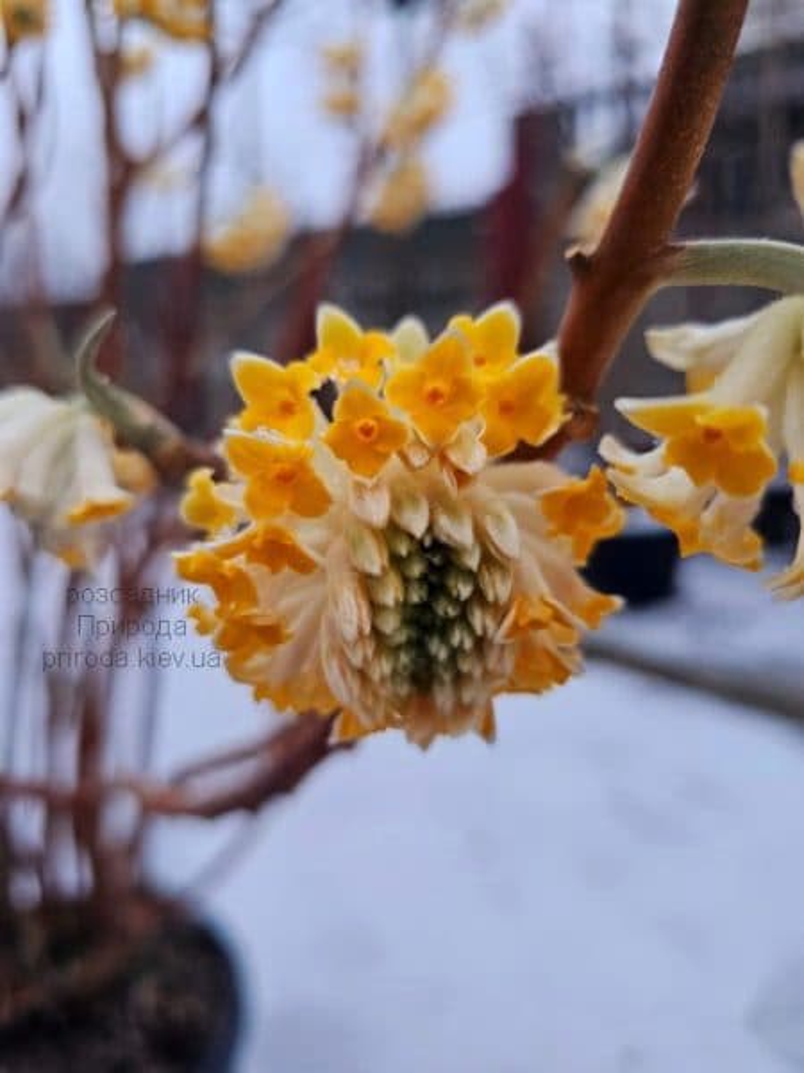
**Question:** Please work out how wide the yellow flower cluster at (399, 530) is.
A: 2.4 cm
B: 4.7 cm
**Answer:** B

**Question:** How far apart, point to point, are the flower center at (435, 619) and the blurred white flower at (251, 235)?
A: 13.8 cm
B: 23.1 cm
C: 8.3 cm
D: 38.5 cm
**Answer:** D

**Question:** Which is more close to camera, the blurred white flower at (251, 235) or the yellow flower cluster at (399, 530)?
A: the yellow flower cluster
B: the blurred white flower
**Answer:** A

